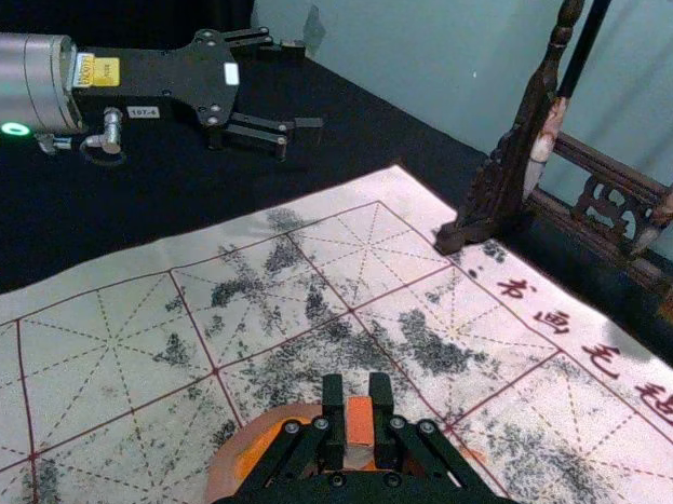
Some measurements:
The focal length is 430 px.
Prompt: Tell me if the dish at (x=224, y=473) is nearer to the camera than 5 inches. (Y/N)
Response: N

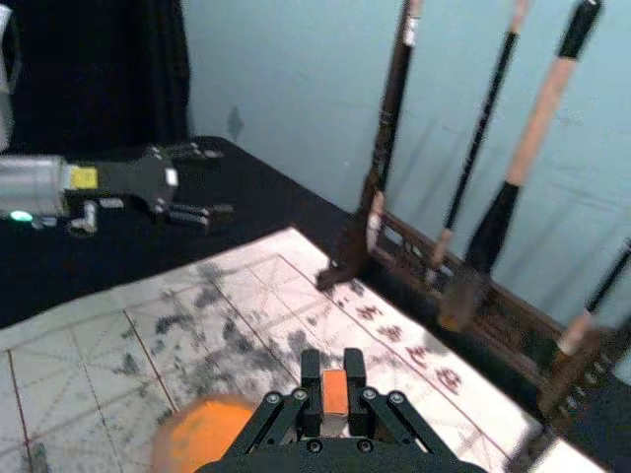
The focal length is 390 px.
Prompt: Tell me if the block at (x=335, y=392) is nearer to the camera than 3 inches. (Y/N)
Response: N

